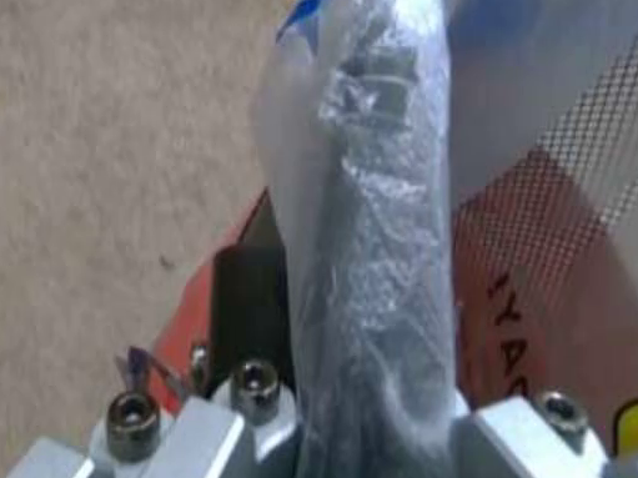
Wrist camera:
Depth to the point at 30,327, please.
about 39.1 centimeters
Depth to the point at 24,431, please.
about 36.9 centimeters
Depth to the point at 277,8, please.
about 56.9 centimeters
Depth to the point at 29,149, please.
about 42.9 centimeters
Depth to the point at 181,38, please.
about 51.4 centimeters
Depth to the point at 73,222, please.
about 42.5 centimeters
